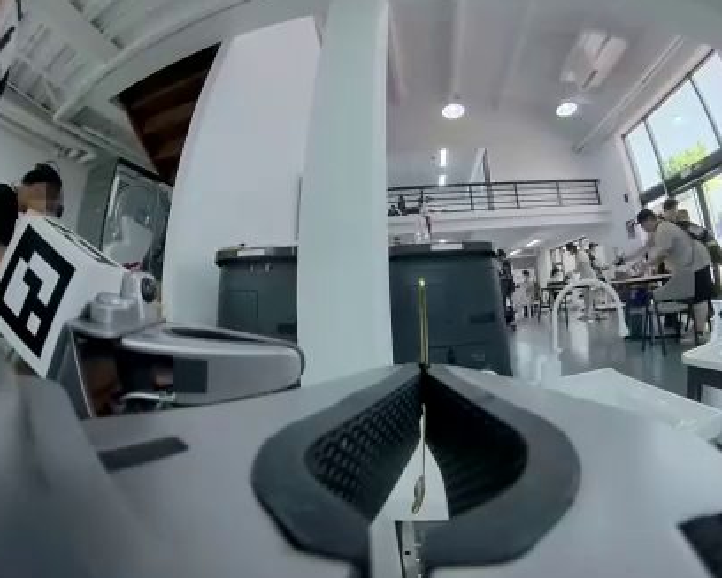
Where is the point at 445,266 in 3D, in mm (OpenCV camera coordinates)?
(336, -88, 1039)

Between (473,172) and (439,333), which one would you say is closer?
(439,333)

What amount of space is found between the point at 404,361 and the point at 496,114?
6.776 metres

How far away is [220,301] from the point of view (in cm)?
115.9

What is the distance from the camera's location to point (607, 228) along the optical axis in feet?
14.635

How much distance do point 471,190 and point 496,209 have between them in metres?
0.757

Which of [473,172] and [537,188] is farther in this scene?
[473,172]

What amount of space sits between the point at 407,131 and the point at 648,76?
5286mm

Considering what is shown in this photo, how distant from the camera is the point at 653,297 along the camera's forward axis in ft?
4.916

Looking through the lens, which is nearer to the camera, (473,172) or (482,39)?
(482,39)

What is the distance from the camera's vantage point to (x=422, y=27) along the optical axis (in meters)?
3.329

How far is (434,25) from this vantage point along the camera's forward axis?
323.5 cm

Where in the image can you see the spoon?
(423,319)

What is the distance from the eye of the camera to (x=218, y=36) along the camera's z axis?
3.748ft

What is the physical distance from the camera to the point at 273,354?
166 mm

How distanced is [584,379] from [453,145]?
6093 mm

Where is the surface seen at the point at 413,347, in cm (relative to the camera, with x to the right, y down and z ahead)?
(19.9, 23.5, 105.1)

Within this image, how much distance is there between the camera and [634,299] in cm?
234.5
